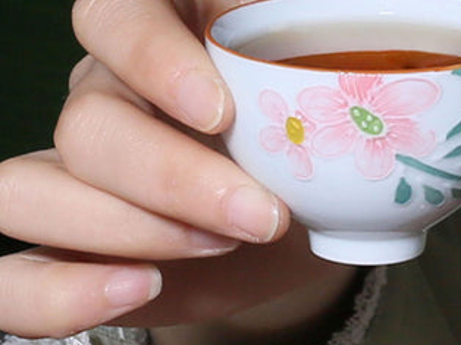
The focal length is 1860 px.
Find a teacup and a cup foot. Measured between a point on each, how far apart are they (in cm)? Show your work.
Teacup: pixel (373, 107), depth ~ 37.9 cm
Cup foot: pixel (366, 247), depth ~ 40.9 cm
Offset across the image ~ 3.1 cm
Depth offset = 40.9 - 37.9 = 3.0 cm
Total distance = sqrt(offset across the image**2 + depth offset**2) = sqrt(3.1**2 + 3.0**2) = 4.3 cm
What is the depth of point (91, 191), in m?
0.434
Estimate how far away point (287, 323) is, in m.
0.529
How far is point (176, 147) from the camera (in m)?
0.416
